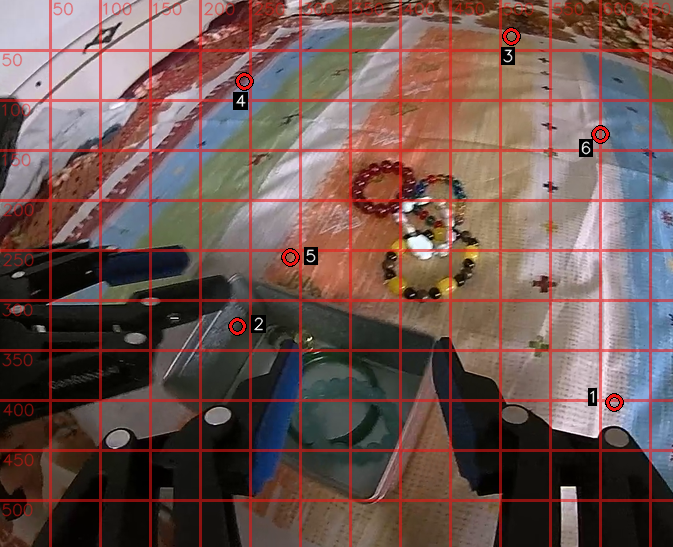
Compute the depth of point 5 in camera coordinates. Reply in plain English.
Its depth is about 12.4 in.

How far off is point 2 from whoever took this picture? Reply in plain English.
That's 9.4 in.

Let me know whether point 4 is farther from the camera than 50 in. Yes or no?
no

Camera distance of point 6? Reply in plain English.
Close to 12.6 in.

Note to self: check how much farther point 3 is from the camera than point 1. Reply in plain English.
Point 3 sits 13.4 in further back.

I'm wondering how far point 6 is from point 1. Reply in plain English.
The distance is about 13.0 in.

